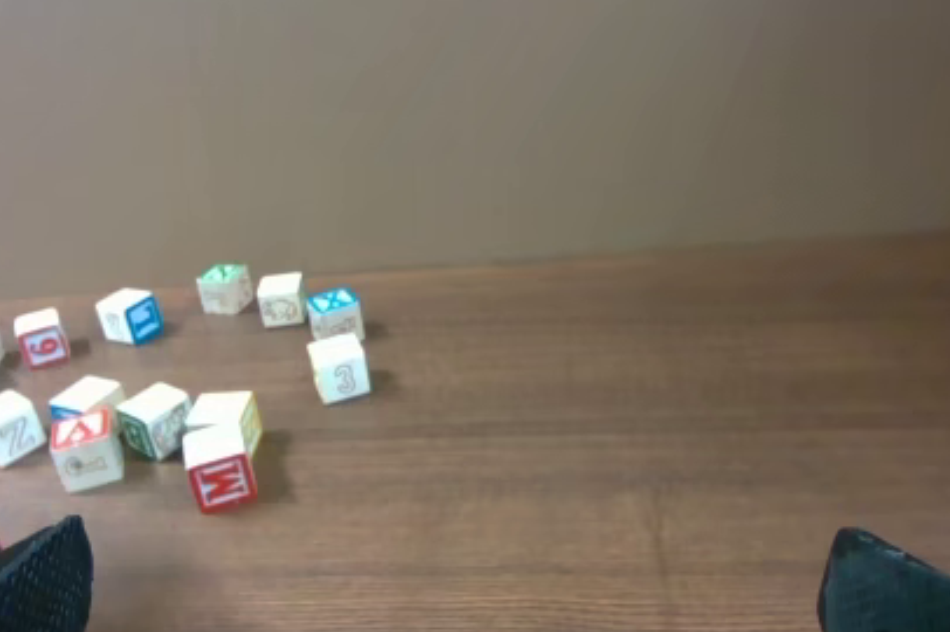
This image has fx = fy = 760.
- I'm aiming for the bird cube @ (x=85, y=450): left or right from here?
A: right
B: left
- B
- How far does the hand need to go straight ahead to be even with the bird cube @ (x=85, y=450)?
A: 116.6 cm
B: 25.7 cm
C: 54.7 cm
- B
